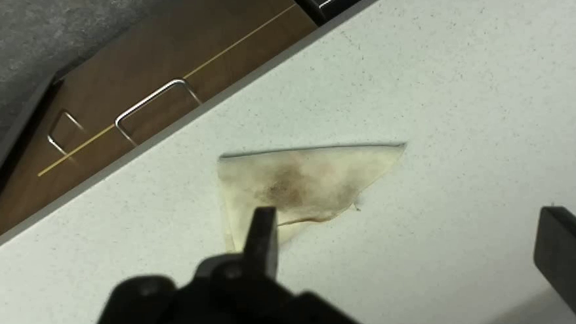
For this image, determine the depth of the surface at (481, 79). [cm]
53.9 centimetres
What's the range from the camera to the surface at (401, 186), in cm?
60.2 centimetres
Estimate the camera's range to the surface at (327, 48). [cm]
49.1 centimetres
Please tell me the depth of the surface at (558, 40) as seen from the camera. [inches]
20.8 inches
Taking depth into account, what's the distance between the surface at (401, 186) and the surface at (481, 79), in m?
0.160 metres
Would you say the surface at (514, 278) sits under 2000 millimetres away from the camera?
Yes
